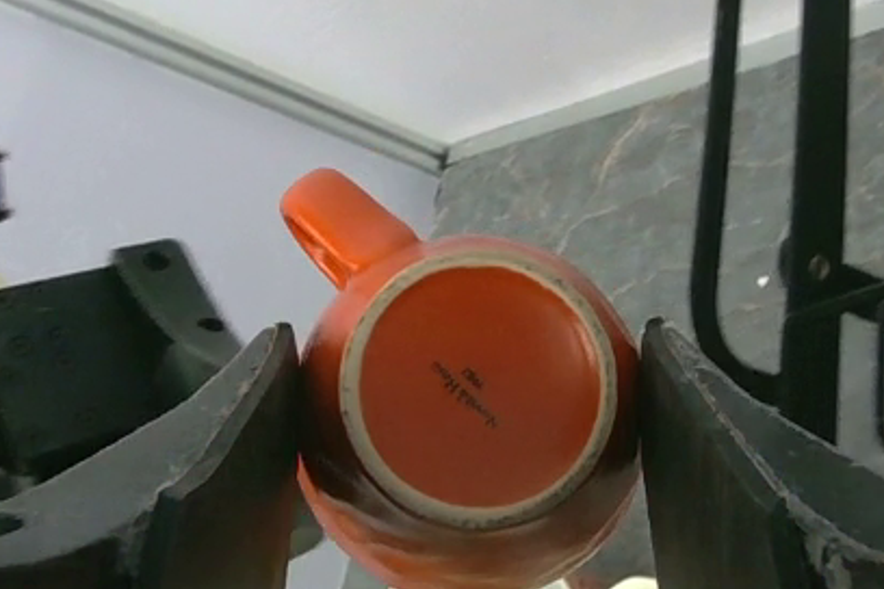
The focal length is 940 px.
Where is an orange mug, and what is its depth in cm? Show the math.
Pixel: (469, 367)
Edge pixels: (305, 392), (636, 371)
Span in the image = sqrt((636 - 305)**2 + (392 - 371)**2) = 332 px
Actual span ~ 4.6 cm
Distance from the camera = focal length * actual span / span in the image = 940 * 4.6 / 332 = 13.0 cm
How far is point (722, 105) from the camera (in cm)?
20.9
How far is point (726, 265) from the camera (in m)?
0.58
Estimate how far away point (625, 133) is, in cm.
72.4
